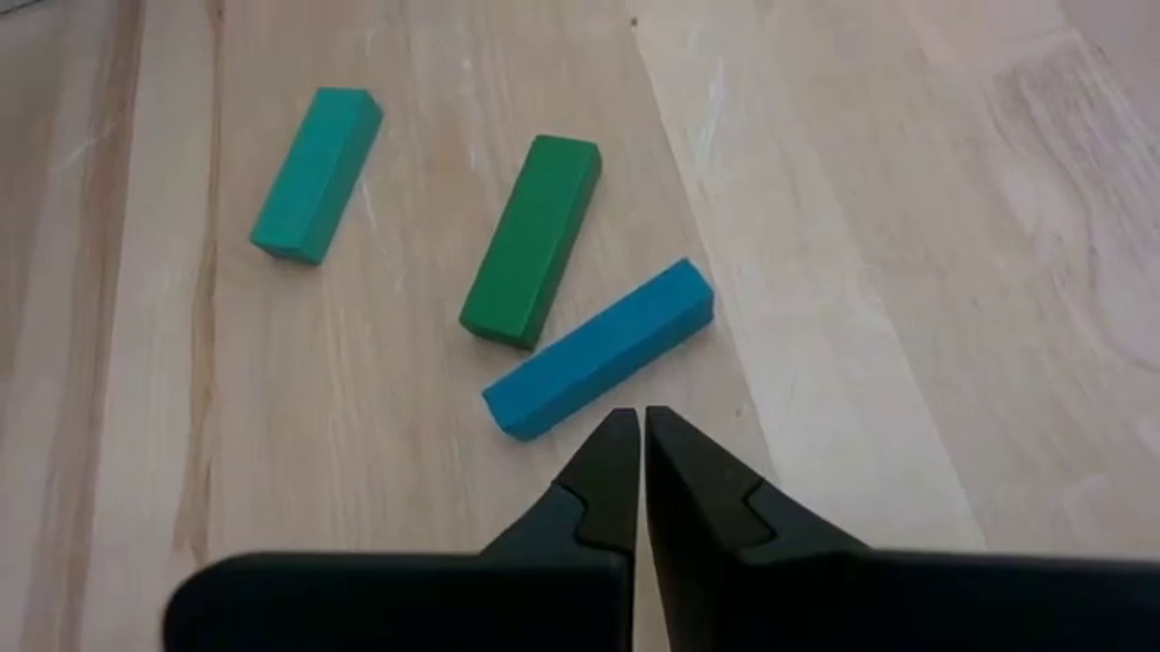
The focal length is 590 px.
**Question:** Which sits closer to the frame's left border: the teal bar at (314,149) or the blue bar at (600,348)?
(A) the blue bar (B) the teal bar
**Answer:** B

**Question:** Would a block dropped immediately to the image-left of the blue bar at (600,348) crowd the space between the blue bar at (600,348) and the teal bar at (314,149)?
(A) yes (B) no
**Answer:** A

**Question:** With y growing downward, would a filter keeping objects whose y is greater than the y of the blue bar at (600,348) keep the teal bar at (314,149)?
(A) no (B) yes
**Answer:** A

